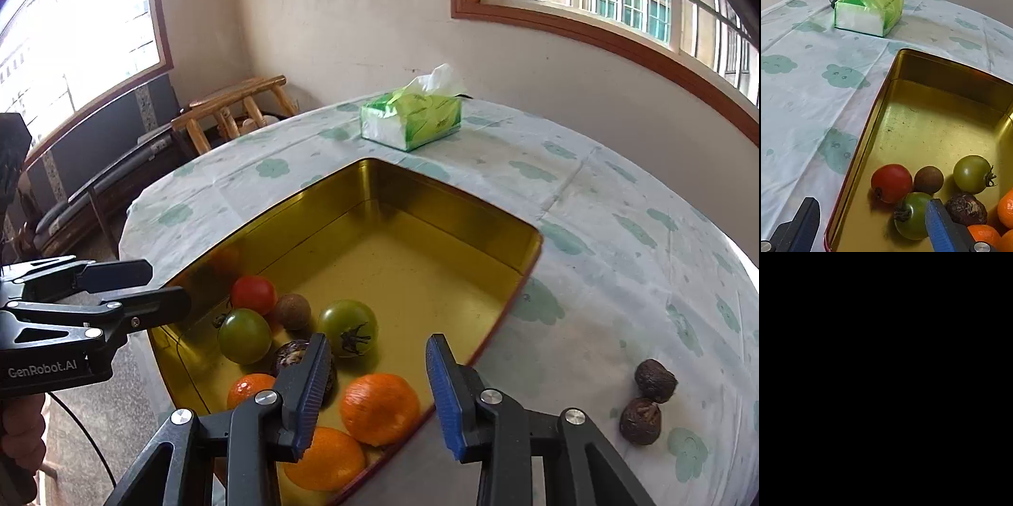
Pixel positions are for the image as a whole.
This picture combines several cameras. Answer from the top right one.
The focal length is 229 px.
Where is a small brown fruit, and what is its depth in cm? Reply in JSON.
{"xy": [929, 180], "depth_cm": 18.5}
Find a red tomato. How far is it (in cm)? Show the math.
Location: (892, 183)
Edges: (875, 195), (906, 169)
Size in pixels = √((906 − 875)² + (195 − 169)²) = 40 px
Physical size ≈ 3.2 cm
Distance from the camera = focal length × physical size / size in pixels = 229 × 3.2 / 40 = 18.3 cm
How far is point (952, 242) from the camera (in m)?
0.079
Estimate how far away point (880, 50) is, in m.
0.333
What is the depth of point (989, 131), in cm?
25.4
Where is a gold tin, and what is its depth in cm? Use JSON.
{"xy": [949, 79], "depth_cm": 26.7}
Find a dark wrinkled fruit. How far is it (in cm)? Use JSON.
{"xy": [966, 209], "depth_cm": 16.5}
